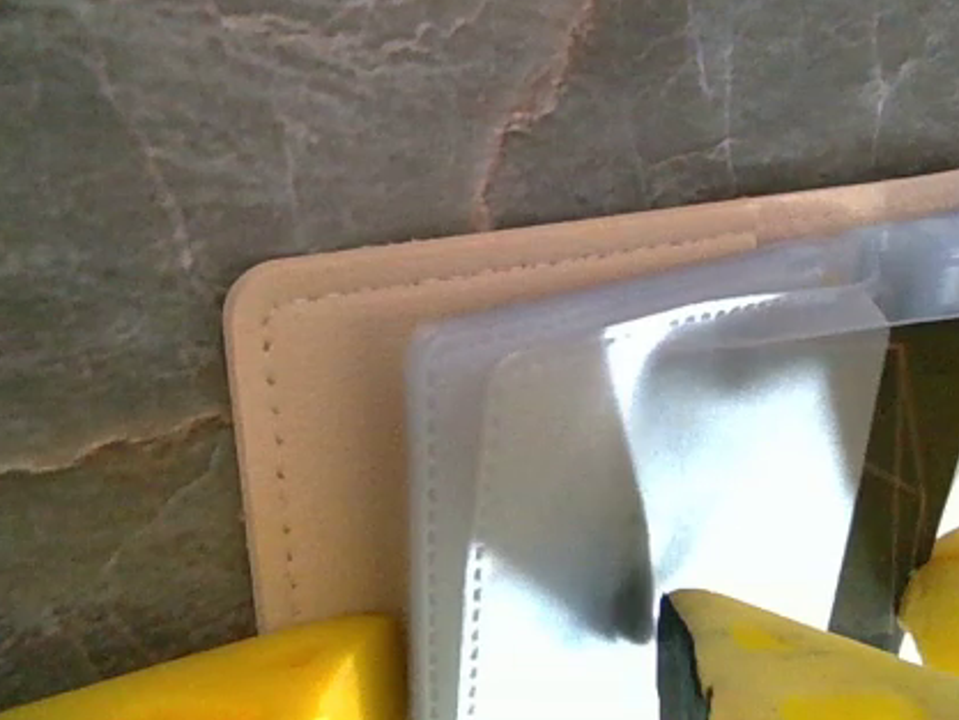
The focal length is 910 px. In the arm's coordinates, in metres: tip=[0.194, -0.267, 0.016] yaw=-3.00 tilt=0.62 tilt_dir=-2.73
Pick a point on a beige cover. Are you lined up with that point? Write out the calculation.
Beige cover: pixel (295, 419)
Where the gripper would land if it went straight down: (504, 632)
Error right in the picture: about -0.017 m
Error up in the picture: about 0.027 m
Picture right, in the arm's axes = (cos(yaw), sin(yaw)) = (cos(-3.00), sin(-3.00)) = (-0.990, -0.141)
Picture up, in the arm's axes = (-sin(yaw), cos(yaw)) = (0.141, -0.990)
Move = error right * picture right + error up * picture up = -0.017 * (-0.990, -0.141) + 0.027 * (0.141, -0.990) = (0.021, -0.024) m
Goal = tip + move = (0.194, -0.267) + (0.021, -0.024) = (0.215, -0.291) m
Length of the move = sqrt(0.021^2 + (-0.024)^2) = 0.032 m
Lined up (within 0.02 m)? 0.032 >= 0.02, so no
